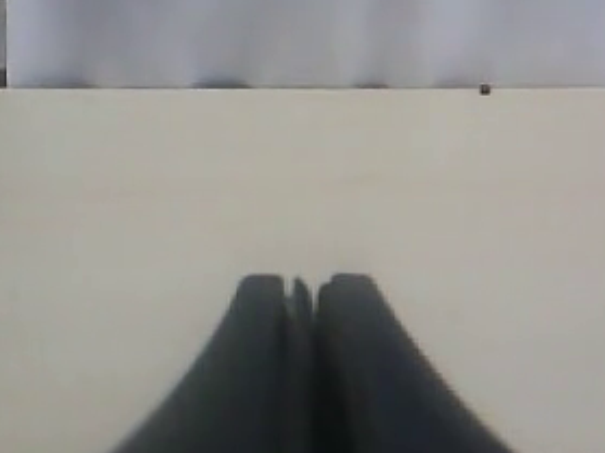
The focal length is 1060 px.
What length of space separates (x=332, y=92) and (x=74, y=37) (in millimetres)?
167

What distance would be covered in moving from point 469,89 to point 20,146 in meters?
0.279

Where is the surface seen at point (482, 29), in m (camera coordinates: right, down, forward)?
(0.112, -0.123, 0.655)

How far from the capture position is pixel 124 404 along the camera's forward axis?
437 mm

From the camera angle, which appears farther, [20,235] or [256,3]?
[256,3]

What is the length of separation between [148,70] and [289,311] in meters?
0.592

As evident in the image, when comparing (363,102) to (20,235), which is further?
(363,102)

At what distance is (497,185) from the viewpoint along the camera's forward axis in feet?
1.883

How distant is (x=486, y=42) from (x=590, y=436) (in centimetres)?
31.4

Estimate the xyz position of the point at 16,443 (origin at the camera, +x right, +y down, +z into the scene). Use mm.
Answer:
(-108, 81, 420)

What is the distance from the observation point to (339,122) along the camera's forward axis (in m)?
0.643

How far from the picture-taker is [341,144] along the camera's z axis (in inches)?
24.36

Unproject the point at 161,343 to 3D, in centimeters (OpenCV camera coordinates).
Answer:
(-6.0, 5.0, 46.8)

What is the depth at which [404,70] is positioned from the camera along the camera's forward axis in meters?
0.674

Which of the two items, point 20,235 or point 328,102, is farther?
point 328,102

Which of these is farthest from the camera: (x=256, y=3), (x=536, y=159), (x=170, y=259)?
(x=256, y=3)

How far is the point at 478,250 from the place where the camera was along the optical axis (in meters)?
0.522

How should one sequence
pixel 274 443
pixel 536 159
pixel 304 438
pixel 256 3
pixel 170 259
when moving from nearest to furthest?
pixel 274 443 < pixel 304 438 < pixel 170 259 < pixel 536 159 < pixel 256 3

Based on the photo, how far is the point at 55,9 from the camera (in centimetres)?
65.7

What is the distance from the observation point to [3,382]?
0.450m

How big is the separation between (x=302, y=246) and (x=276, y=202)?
4.5 centimetres

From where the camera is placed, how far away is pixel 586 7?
2.117 feet

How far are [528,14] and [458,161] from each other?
0.390 ft
